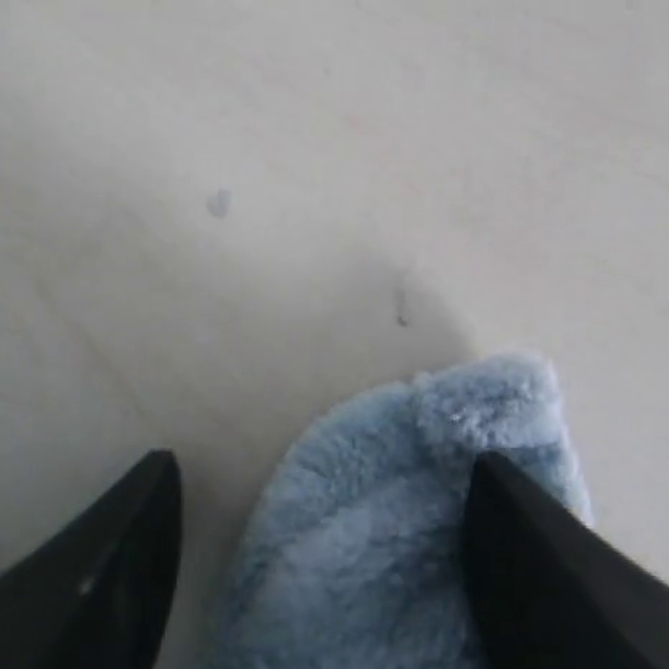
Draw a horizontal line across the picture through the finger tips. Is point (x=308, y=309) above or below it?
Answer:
Point (x=308, y=309) appears above the finger tips in the picture.
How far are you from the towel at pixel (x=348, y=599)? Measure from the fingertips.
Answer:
About 1.6 centimeters from the towel at pixel (x=348, y=599).
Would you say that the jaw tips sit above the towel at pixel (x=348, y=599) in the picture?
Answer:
Yes.
